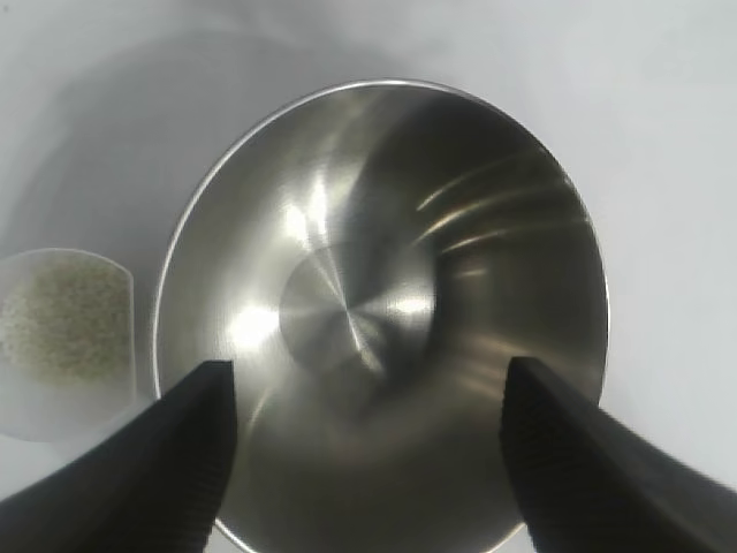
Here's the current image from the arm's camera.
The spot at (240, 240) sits 30.5 centimeters from the camera.
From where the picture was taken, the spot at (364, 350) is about 34.1 centimeters away.
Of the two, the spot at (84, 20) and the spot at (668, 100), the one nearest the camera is the spot at (84, 20).
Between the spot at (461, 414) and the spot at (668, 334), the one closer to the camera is the spot at (461, 414).
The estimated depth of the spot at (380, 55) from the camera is 35.0 centimeters.
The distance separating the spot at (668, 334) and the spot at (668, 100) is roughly 17.1 centimeters.
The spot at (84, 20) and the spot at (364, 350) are 22.1 centimeters apart.
